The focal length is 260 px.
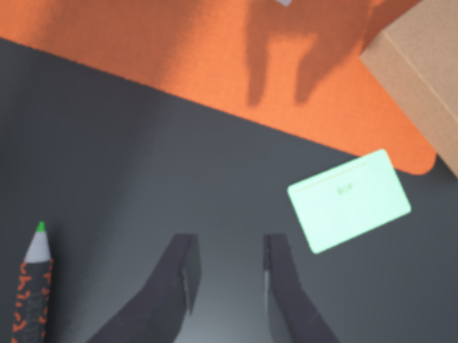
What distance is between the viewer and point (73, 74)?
21.5 cm

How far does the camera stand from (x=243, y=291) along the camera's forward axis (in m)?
0.191

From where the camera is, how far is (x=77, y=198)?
0.674 ft

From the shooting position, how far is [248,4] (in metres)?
0.212

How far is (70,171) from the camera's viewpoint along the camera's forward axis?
208 millimetres

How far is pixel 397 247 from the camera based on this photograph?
18.6 cm

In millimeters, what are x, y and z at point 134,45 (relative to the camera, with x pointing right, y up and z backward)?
(-71, 99, -213)

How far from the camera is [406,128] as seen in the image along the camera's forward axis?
0.635 ft

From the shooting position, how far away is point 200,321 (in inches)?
7.52

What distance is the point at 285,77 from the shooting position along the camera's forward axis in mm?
204

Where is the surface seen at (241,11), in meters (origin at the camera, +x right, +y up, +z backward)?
(0.013, 0.132, -0.212)

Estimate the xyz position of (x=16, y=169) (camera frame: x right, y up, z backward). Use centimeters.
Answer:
(-14.9, 0.2, -21.0)
